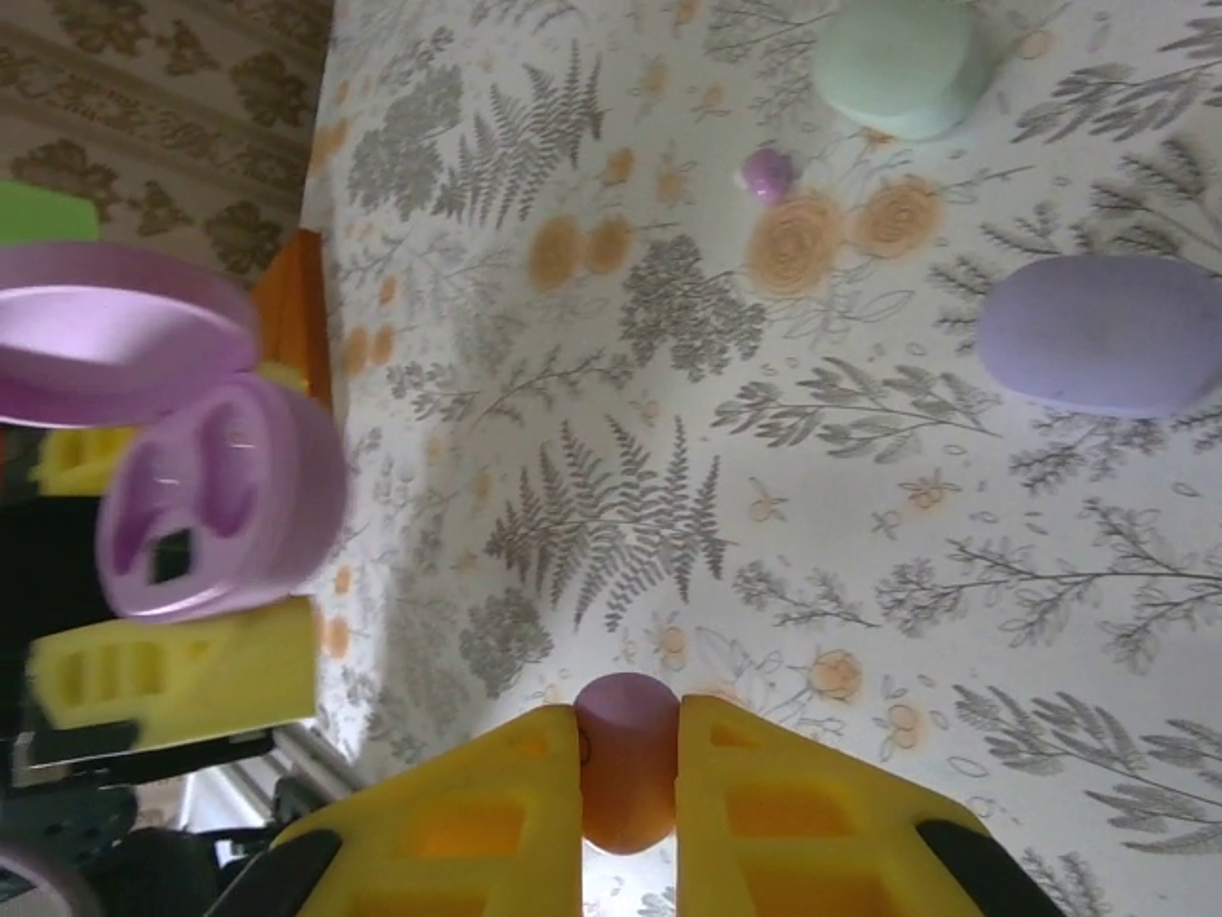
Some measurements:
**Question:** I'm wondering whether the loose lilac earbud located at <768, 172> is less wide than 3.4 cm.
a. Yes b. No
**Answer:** a

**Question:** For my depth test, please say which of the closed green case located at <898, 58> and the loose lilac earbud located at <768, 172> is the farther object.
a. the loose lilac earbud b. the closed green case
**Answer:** a

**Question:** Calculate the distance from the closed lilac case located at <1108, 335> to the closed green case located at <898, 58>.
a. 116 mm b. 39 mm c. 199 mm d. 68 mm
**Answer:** a

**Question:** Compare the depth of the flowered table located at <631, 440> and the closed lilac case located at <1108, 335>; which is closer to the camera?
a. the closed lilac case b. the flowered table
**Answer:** a

